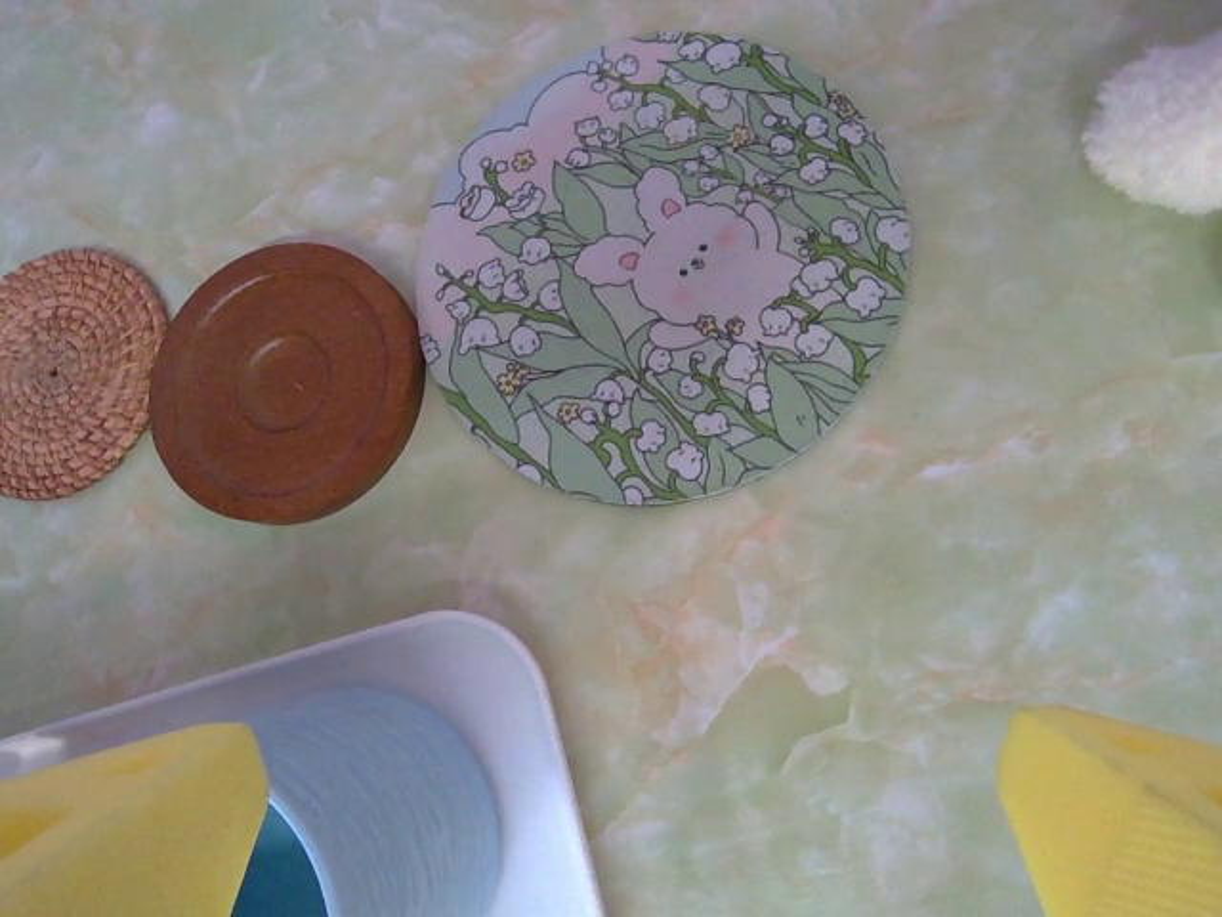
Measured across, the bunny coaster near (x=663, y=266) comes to 17.9 centimeters.
